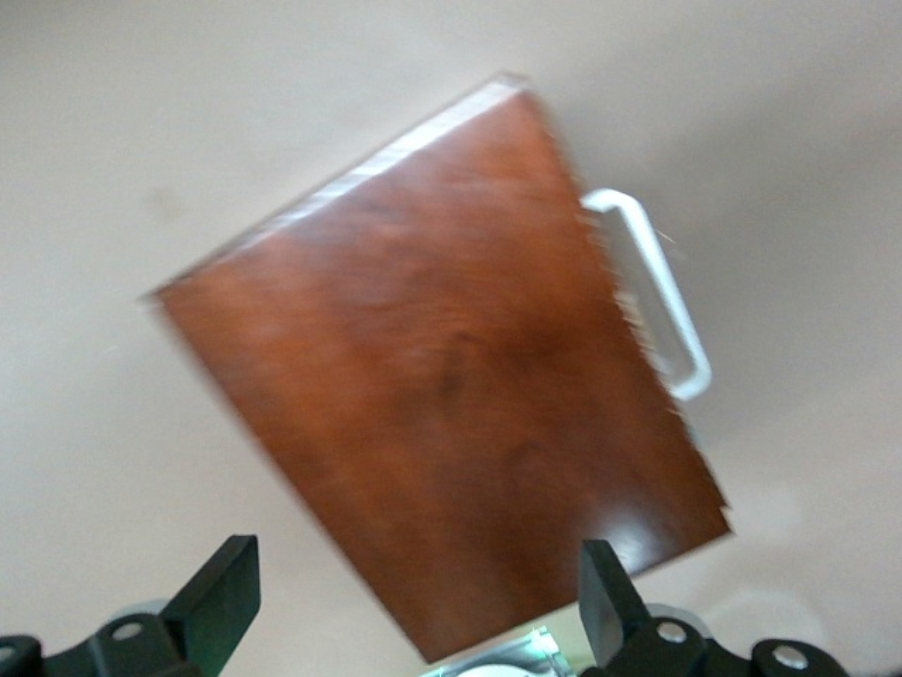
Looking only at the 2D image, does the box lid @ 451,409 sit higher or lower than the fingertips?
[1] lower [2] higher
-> [2]
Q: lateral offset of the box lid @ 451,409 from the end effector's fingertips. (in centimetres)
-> 0.8 cm to the right
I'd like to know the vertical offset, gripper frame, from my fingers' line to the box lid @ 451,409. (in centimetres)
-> 0.3 cm up
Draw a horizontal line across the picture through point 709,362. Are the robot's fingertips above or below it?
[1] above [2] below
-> [2]
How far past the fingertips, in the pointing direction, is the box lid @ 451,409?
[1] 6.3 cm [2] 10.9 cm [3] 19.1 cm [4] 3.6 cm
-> [3]
